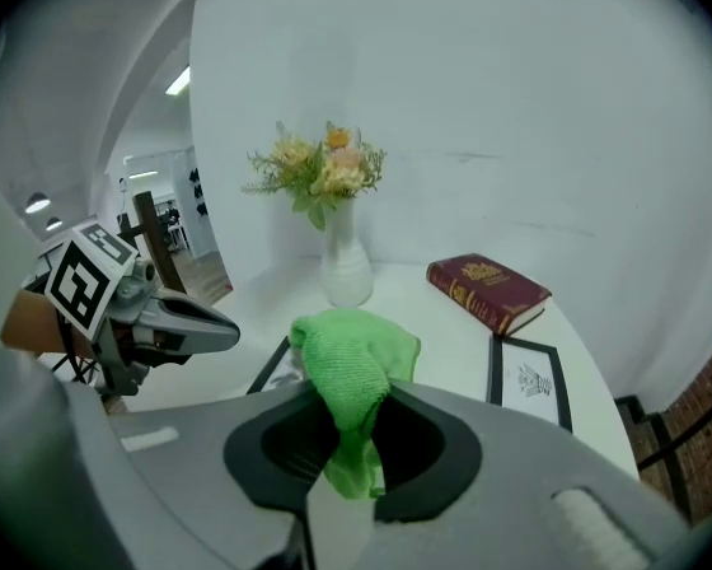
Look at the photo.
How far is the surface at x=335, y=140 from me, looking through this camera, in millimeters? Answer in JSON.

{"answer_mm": 259}

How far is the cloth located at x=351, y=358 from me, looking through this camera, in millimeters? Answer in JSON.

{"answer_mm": 82}

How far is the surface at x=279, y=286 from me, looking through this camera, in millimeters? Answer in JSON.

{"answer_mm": 479}

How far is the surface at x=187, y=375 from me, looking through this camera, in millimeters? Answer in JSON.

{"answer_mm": 240}

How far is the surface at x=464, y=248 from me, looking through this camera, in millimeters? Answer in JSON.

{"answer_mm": 462}

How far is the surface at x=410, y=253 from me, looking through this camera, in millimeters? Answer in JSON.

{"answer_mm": 521}

